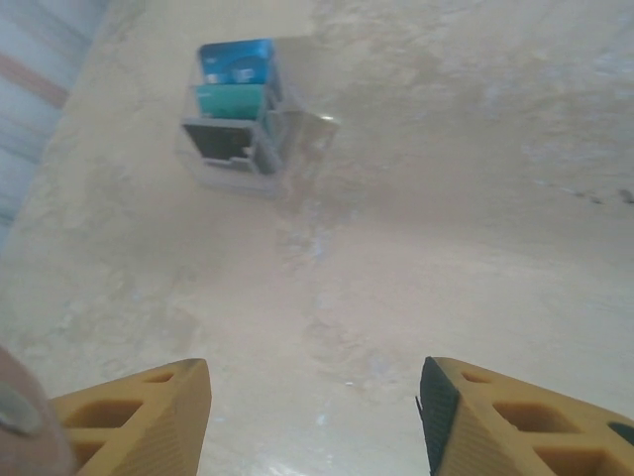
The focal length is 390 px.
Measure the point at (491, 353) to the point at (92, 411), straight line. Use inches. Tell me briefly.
I'd say 9.5in.
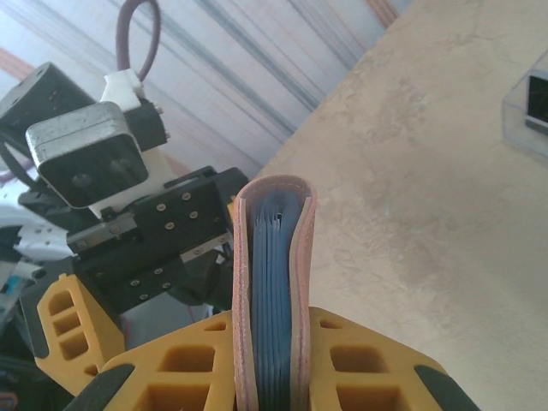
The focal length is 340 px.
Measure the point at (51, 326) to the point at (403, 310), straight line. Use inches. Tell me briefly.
I'd say 11.7in.
